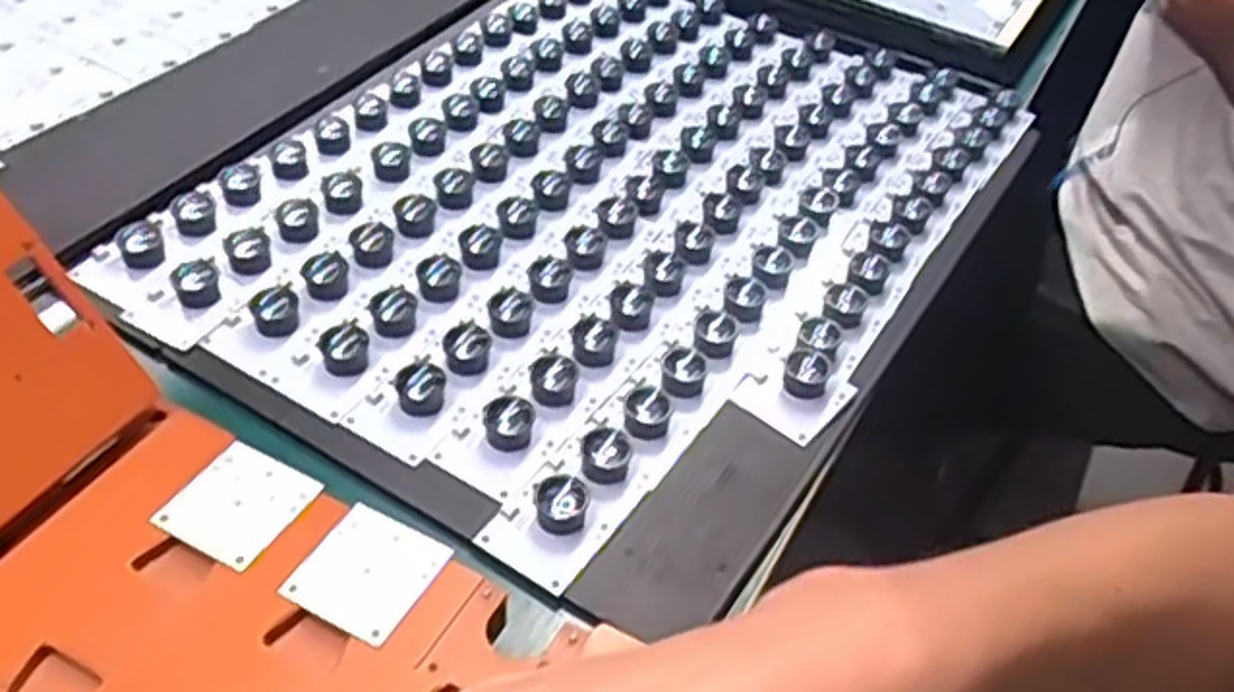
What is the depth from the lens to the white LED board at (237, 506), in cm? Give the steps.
Edge pixels: (150, 521), (322, 486)
True span across the view ≈ 6.8 cm
Apparent span = sqrt((322 - 150)^2 + (521 - 486)^2) = 176 px
Focal length ≈ 1080 px
Depth = focal length * true span / apparent span = 1080 * 6.8 / 176 = 41.7 cm
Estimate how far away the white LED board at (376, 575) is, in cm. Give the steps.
Edge pixels: (407, 525), (329, 624)
True span across the view ≈ 4.6 cm
Apparent span = sqrt((407 - 329)^2 + (624 - 525)^2) = 126 px
Depth = focal length * true span / apparent span = 1080 * 4.6 / 126 = 39.4 cm
